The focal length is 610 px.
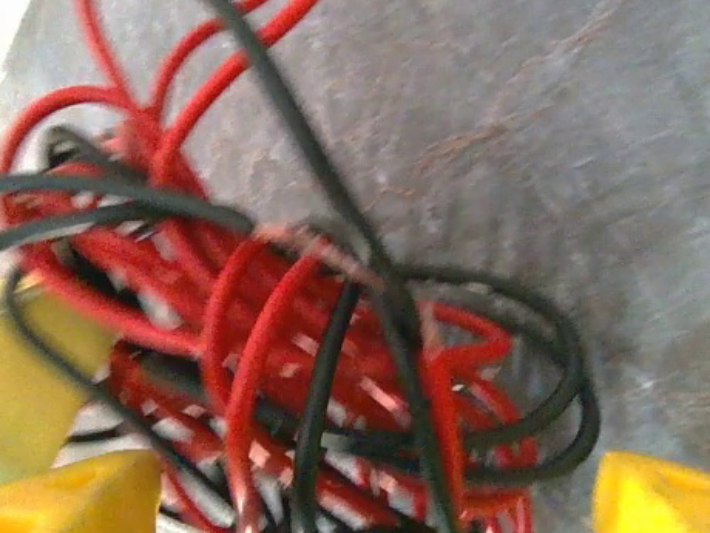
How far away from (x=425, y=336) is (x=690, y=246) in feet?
0.144

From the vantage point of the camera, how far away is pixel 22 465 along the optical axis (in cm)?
10.7

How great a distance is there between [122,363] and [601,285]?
90 mm

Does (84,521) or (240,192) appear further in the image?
(240,192)

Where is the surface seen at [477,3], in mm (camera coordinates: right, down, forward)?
(24, -52, 116)

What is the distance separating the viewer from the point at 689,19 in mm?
87

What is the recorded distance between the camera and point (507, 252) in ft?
0.393

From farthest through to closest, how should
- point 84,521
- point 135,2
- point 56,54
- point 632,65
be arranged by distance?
point 56,54 → point 135,2 → point 632,65 → point 84,521

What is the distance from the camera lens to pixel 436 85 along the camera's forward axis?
128 mm

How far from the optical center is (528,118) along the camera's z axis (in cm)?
11.1

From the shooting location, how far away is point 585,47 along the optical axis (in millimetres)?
100

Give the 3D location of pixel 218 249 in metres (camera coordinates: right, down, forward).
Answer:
(-0.022, -0.003, 0.100)

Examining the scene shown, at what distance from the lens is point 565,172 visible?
107mm

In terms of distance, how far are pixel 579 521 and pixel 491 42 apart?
9.4cm

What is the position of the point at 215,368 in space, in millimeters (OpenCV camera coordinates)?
(-22, 16, 96)

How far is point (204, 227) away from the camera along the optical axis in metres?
0.099

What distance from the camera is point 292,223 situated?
0.583ft

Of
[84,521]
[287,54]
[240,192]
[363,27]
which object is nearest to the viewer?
[84,521]

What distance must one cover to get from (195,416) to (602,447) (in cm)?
7.7

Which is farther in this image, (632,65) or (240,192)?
(240,192)

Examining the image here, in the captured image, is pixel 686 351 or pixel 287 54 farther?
pixel 287 54

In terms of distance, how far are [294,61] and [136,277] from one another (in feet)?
0.292

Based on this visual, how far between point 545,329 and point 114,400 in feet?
0.271
